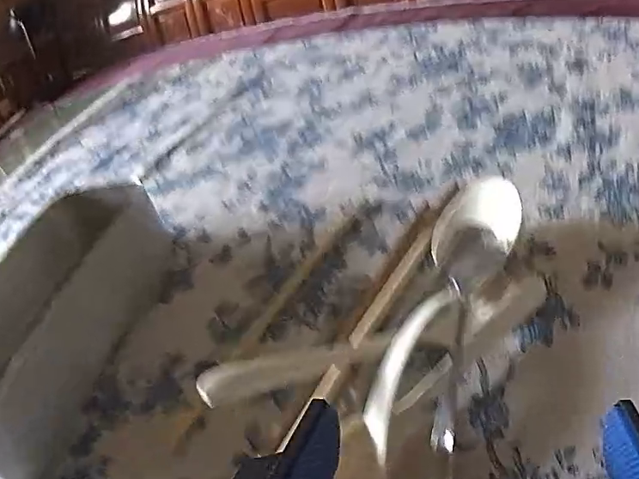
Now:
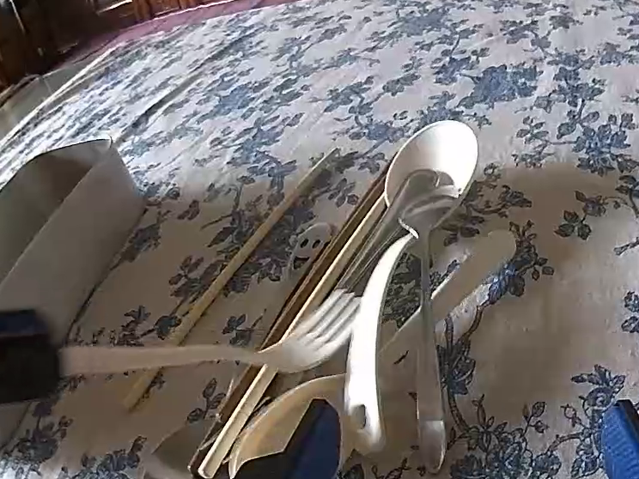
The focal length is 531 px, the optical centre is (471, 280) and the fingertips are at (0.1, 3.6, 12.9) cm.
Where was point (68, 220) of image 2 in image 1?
[101, 263]
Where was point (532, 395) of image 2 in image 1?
[563, 439]
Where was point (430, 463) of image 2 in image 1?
out of view
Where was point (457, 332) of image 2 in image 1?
[492, 380]
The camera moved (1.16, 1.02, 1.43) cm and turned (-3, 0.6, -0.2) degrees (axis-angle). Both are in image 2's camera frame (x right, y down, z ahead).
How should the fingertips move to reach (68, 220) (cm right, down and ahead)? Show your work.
In image 1: (101, 263)
Lens distortion: too large to triangulate
Depth ≈ 23.3 cm
Right of the camera ≈ -22.7 cm
Down from the camera ≈ -3.4 cm
From the fingertips = (right, down, depth) - fingertips = (-22.7, -3.4, 23.3) - (0.1, 3.6, 12.9) = (-22.8, -7.0, 10.4) cm
Between the fingers? no
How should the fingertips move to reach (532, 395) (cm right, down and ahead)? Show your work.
In image 1: (563, 439)
Lens distortion: too large to triangulate
Depth ≈ 18.7 cm
Right of the camera = (x - centre x) · depth / focal length = (532 - 471) · 18.7 / 531 = 2.1 cm
Down from the camera = (y - centre y) · depth / focal length = (395 - 280) · 18.7 / 531 = 4.0 cm
From the fingertips = (right, down, depth) - fingertips = (2.1, 4.0, 18.7) - (0.1, 3.6, 12.9) = (2.0, 0.4, 5.8) cm
Between the fingers? no
